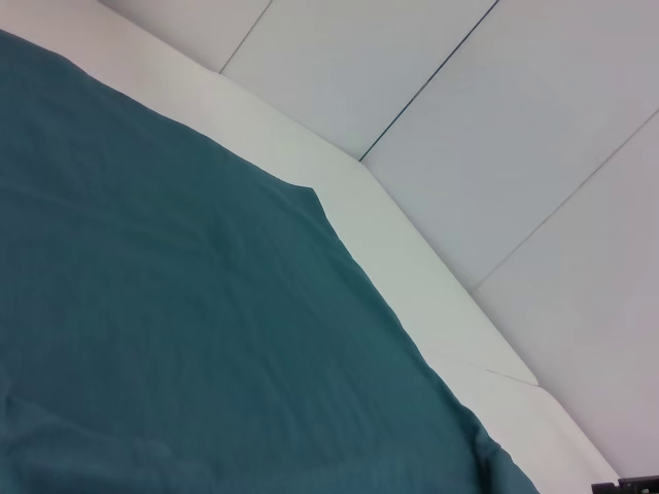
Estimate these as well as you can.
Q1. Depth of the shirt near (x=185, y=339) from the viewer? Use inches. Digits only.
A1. 15.6

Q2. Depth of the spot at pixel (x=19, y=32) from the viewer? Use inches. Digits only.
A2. 23.1

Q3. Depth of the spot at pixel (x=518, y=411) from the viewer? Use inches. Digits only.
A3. 29.7

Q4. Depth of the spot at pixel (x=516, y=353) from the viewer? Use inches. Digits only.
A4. 38.9

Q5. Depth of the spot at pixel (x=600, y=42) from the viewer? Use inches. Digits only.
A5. 39.4

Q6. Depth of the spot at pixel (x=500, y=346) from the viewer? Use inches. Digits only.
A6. 37.1

